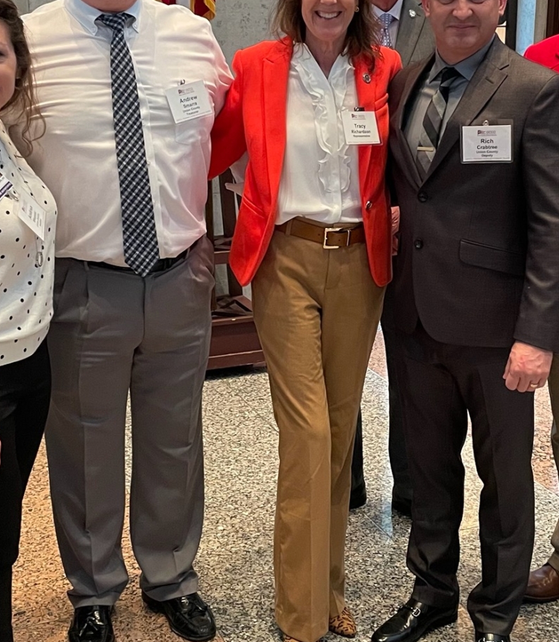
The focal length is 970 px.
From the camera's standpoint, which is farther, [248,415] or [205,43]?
[248,415]

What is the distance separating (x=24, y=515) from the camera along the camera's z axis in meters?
3.26

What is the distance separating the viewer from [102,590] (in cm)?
254

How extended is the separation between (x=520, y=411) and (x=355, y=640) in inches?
30.5

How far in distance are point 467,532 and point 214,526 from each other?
0.81 m

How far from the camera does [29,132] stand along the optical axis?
2.14 metres

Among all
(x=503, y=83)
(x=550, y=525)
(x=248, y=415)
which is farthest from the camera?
(x=248, y=415)

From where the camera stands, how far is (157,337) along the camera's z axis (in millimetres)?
2364

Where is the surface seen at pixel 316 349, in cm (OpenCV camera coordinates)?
(9, 7, 234)

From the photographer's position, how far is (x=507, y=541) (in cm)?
236

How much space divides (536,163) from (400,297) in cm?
47

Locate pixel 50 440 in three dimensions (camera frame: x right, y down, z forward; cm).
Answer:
(-57, 29, 244)

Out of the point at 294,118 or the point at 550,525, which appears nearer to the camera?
the point at 294,118

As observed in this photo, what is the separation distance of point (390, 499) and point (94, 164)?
5.64ft

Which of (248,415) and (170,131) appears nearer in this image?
(170,131)

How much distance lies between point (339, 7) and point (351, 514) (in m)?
1.75

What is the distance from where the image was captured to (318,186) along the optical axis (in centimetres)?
228

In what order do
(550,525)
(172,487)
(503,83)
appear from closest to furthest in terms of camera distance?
(503,83) → (172,487) → (550,525)

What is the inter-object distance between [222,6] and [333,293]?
101 inches

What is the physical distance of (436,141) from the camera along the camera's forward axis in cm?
220

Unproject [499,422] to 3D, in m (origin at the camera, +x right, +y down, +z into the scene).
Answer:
(0.51, 0.24, 2.27)

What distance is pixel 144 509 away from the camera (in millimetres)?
2566

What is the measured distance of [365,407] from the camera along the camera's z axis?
4185mm
